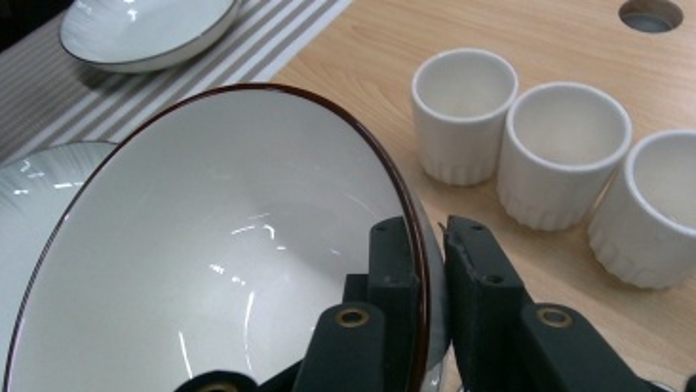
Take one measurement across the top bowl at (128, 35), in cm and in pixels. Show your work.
True size ≈ 15.6 cm
Edges: (61, 36), (221, 36)
Apparent size = 221 - 61 = 160 px
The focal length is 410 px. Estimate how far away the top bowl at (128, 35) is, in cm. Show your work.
Distance = focal length · true size / apparent size = 410 · 15.6 / 160 = 40.0 cm
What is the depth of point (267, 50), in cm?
38.6
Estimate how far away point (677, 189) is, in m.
0.23
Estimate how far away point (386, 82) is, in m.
0.35
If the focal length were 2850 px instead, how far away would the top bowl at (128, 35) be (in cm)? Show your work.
Distance = focal length · true size / apparent size = 2850 · 15.6 / 160 = 277.9 cm
